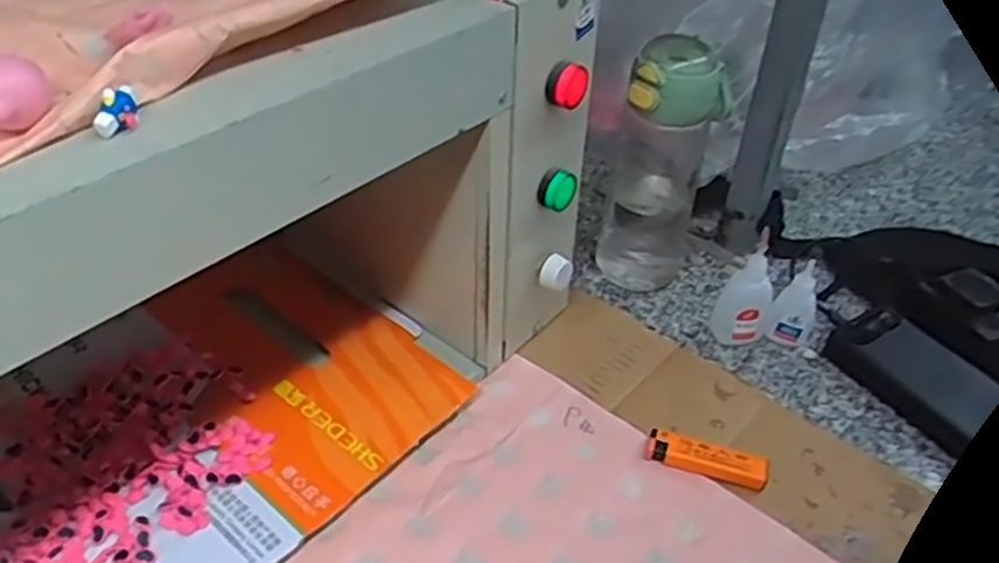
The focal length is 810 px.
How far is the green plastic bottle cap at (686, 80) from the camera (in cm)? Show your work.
Edge pixels: (626, 95), (731, 95)
True span ≈ 8.1 cm
Apparent span = 731 - 626 = 105 px
Distance from the camera = focal length * true span / apparent span = 810 * 8.1 / 105 = 62.5 cm
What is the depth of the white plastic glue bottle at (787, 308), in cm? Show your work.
Edge pixels: (814, 259), (780, 344)
True span ≈ 7.3 cm
Apparent span = sqrt((814 - 780)^2 + (344 - 259)^2) = 92 px
Distance from the camera = focal length * true span / apparent span = 810 * 7.3 / 92 = 64.3 cm
